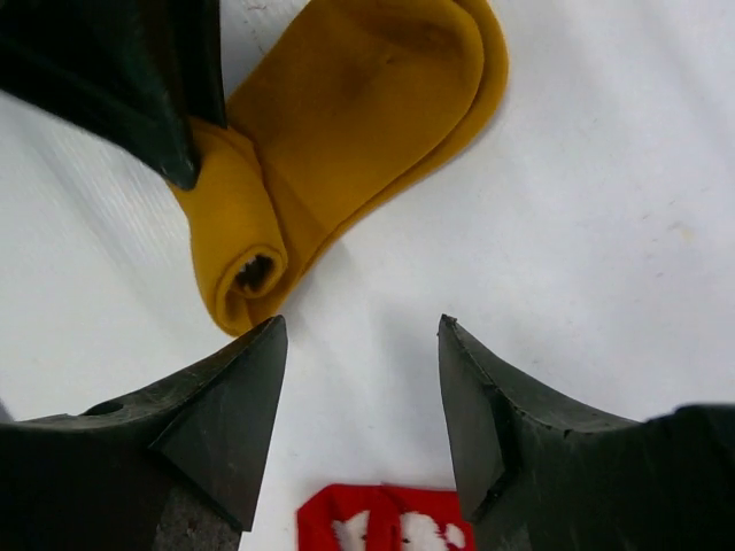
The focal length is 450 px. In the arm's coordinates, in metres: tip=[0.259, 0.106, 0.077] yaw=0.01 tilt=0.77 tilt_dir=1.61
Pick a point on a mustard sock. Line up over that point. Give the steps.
Mustard sock: at (371, 91)
Where the gripper would land: (373, 296)
Gap right in the image ≈ 0.000 m
Gap up in the image ≈ 0.095 m
Image right, in the arm's axes = (cos(yaw), sin(yaw)) = (cos(0.01), sin(0.01)) = (1.000, 0.010)
Image up, in the arm's axes = (-sin(yaw), cos(yaw)) = (-0.010, 1.000)
Move = gap right × image right + gap up × image up = 0.000 × (1.000, 0.010) + 0.095 × (-0.010, 1.000) = (-0.001, 0.095) m
Target = tip + move = (0.259, 0.106) + (-0.001, 0.095) = (0.258, 0.201) m
Distance to move = √((-0.001)² + 0.095²) = 0.095 m
Already lined up (within 0.02 m)? 0.095 ≥ 0.02, so no
